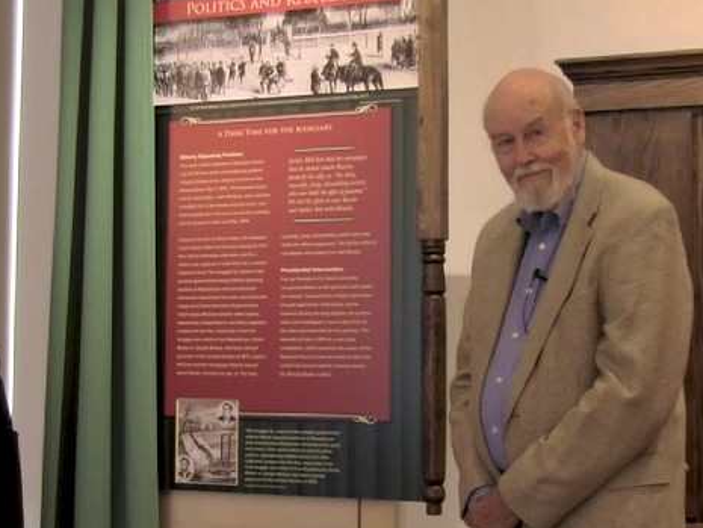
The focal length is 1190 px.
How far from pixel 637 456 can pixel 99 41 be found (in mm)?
1752

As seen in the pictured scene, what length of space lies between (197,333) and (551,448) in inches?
46.7

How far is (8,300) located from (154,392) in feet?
2.94

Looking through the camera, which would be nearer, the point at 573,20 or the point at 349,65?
the point at 349,65

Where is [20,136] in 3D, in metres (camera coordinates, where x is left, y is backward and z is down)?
(1.03, -3.67, -0.39)

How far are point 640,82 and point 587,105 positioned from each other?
13 centimetres

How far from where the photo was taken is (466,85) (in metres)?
3.55

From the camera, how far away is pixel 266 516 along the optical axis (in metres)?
2.96

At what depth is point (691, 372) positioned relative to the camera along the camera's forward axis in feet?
9.12

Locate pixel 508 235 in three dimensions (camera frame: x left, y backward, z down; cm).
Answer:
(-31, -239, -6)

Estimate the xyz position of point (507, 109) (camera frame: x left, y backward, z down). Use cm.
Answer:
(-29, -225, -29)

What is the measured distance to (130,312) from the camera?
301cm

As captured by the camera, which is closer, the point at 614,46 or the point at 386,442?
the point at 386,442

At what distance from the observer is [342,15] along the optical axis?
9.52 ft

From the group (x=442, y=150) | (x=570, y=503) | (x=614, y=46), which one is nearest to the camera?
(x=570, y=503)

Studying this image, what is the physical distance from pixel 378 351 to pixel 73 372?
0.85 meters

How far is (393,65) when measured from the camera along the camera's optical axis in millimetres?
2842

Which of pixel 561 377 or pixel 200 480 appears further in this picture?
pixel 200 480

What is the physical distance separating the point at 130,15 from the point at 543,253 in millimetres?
1354

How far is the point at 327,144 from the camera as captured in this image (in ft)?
9.51

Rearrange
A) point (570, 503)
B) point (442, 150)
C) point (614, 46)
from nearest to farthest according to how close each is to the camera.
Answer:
point (570, 503) < point (442, 150) < point (614, 46)

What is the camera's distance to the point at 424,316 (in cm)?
278

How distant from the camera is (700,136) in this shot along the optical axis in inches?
110
